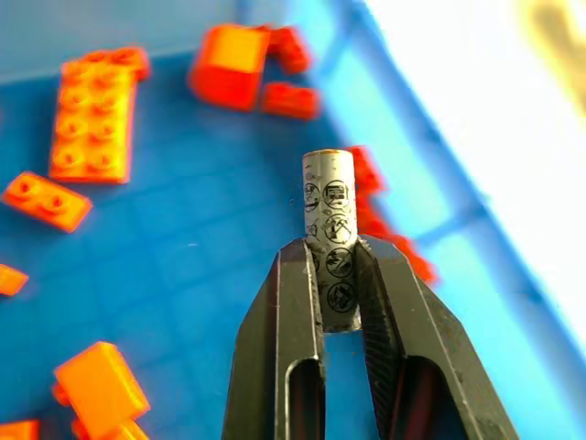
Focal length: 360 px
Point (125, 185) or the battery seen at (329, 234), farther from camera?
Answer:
point (125, 185)
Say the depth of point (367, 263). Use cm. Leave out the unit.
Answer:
8.4
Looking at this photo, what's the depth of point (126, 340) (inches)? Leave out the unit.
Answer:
5.9
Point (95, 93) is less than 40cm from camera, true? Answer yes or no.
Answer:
Yes.
